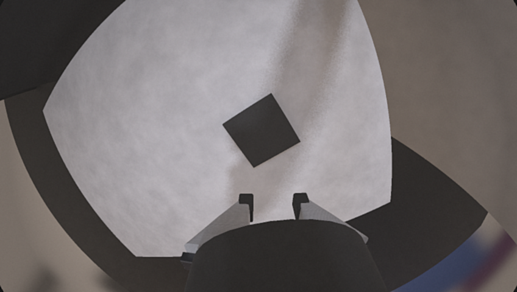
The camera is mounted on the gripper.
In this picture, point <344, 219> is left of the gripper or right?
Right.
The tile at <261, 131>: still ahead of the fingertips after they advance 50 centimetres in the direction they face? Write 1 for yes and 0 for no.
0
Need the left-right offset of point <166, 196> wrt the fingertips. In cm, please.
24.3 centimetres left.
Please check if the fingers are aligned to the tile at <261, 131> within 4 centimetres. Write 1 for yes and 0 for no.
1
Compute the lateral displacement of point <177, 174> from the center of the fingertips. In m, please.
0.194 metres left.
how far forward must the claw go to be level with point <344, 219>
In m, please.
Approximately 0.224 metres.
